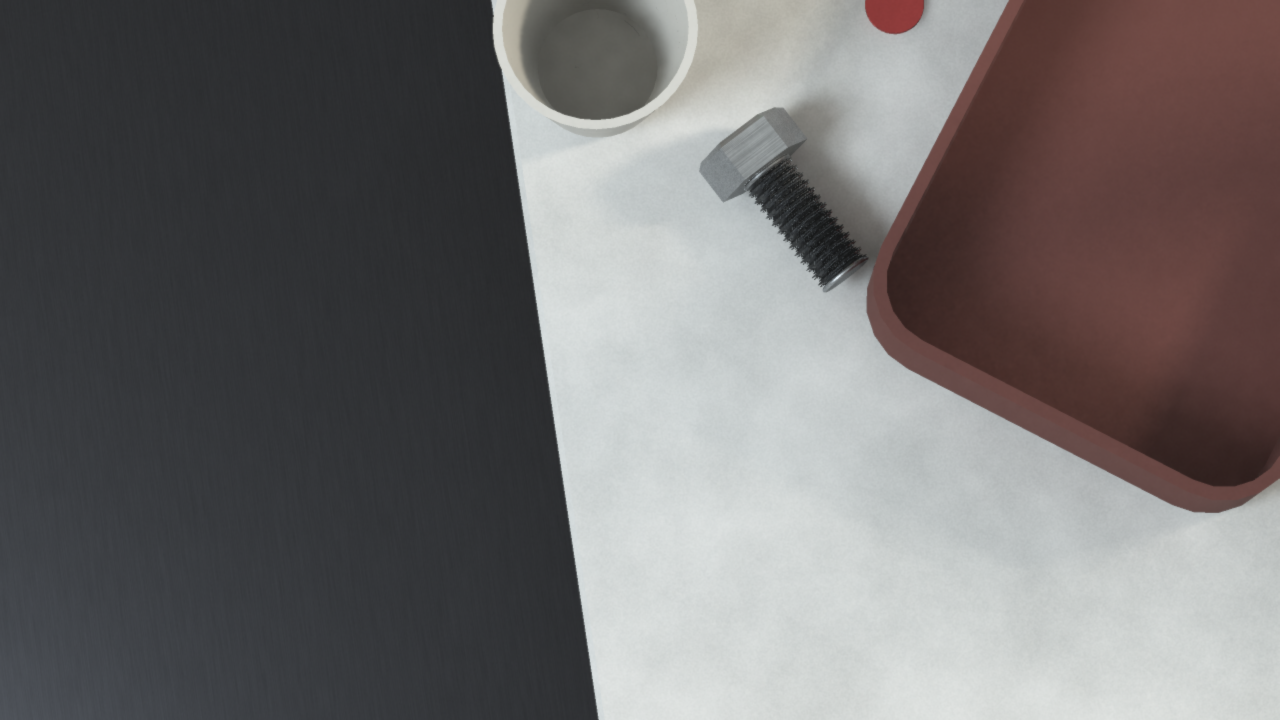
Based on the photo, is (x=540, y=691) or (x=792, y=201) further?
(x=540, y=691)

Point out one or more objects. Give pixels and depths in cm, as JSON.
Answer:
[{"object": "cup", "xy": [595, 58], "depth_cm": 166.6}]

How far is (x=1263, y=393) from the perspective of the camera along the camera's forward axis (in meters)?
1.651

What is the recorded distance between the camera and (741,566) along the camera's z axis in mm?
1649

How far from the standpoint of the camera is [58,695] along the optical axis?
246.8cm

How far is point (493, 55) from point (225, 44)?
0.138 m

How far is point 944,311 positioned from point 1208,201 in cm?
9.8

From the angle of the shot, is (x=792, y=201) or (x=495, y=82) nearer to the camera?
(x=792, y=201)

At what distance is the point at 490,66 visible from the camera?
2.505m

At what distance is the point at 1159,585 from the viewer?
64.90 inches

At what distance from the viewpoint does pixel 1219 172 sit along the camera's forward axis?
1.660 meters

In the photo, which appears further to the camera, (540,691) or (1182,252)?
(540,691)

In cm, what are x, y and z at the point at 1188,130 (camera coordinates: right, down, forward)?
(18.7, -7.8, 166.2)

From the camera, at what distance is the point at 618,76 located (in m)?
1.665

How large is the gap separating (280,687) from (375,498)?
0.351ft

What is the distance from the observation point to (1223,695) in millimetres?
1644

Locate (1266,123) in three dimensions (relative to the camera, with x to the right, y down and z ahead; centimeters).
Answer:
(21.3, -8.1, 166.2)

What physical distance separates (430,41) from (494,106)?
0.155 feet
